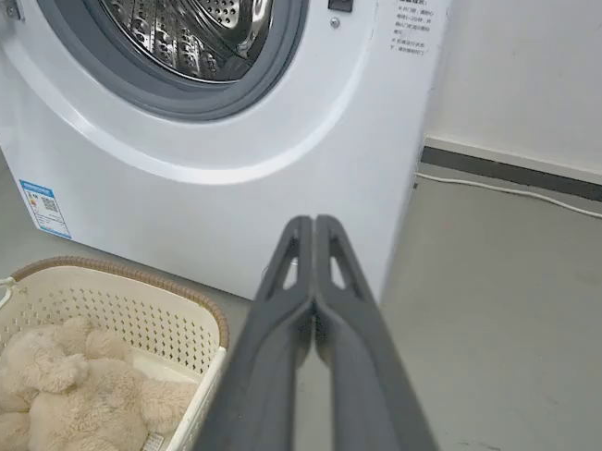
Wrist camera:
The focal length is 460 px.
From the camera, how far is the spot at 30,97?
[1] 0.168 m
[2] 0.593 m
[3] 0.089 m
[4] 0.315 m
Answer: 2
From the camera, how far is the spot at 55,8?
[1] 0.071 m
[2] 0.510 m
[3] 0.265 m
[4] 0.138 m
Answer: 2
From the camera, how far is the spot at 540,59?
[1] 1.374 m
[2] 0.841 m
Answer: 2
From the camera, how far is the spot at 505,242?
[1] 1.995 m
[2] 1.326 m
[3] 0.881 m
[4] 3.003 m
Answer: 3
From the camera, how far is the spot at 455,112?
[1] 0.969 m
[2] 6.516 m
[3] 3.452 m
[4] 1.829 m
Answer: 1
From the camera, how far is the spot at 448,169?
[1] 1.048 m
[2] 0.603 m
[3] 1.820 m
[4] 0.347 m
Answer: 1
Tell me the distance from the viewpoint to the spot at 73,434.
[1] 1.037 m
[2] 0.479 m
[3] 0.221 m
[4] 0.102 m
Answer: 2
